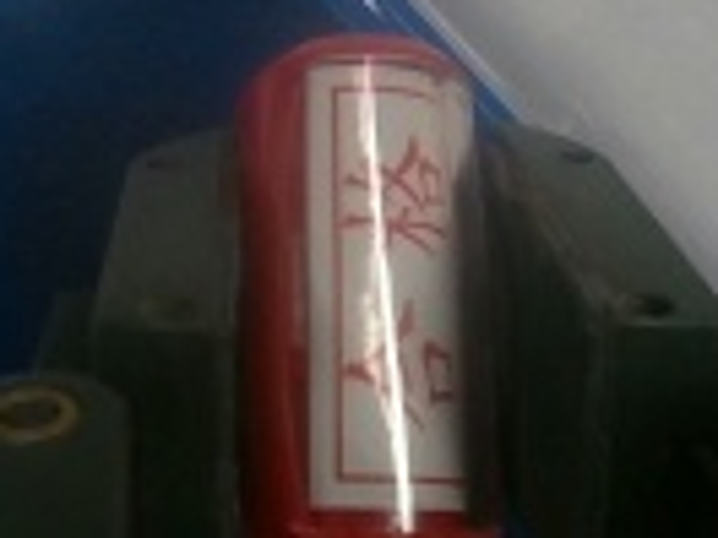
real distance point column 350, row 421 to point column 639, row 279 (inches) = 1
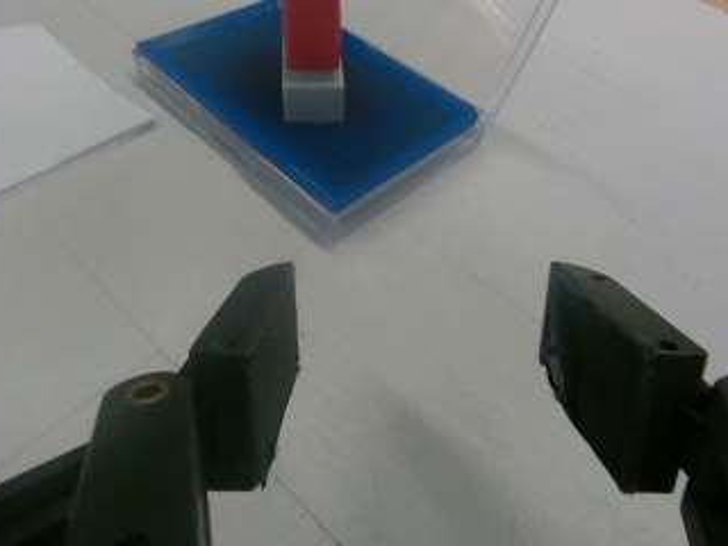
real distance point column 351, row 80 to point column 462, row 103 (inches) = 2
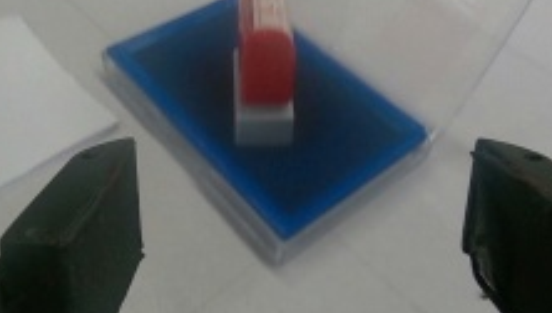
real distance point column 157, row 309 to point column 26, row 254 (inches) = 5
